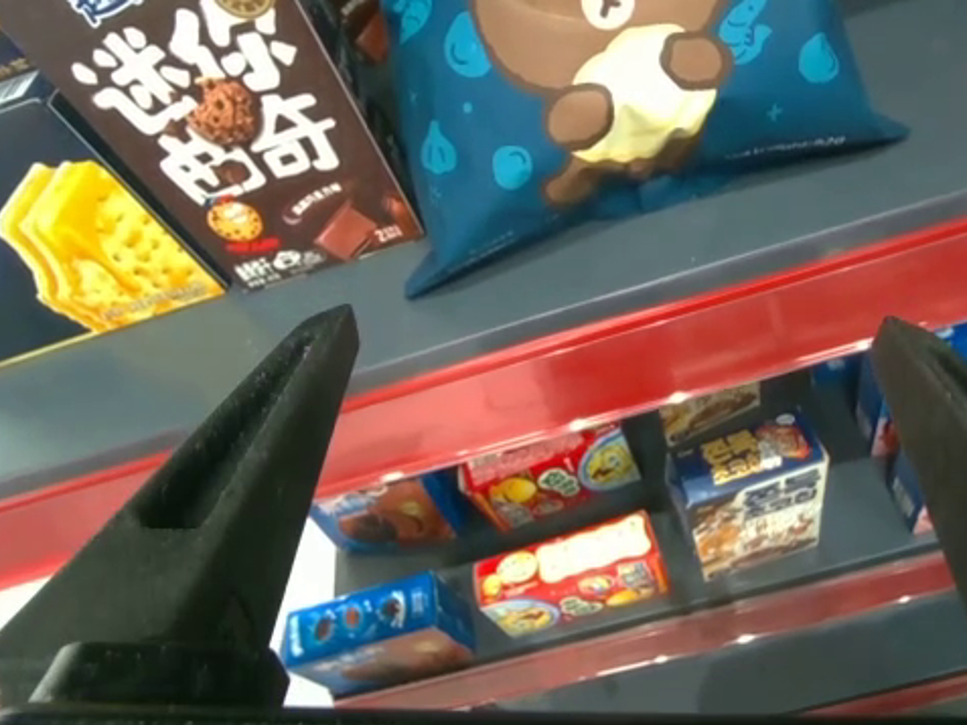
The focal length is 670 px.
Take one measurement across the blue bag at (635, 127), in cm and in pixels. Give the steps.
Real size ≈ 16.7 cm
Opposite edges: (405, 147), (870, 107)
Size in the image = √((870 − 405)² + (147 − 107)²) = 467 px
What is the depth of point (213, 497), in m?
0.088
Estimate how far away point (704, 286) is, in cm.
24.5
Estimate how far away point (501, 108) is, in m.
0.220
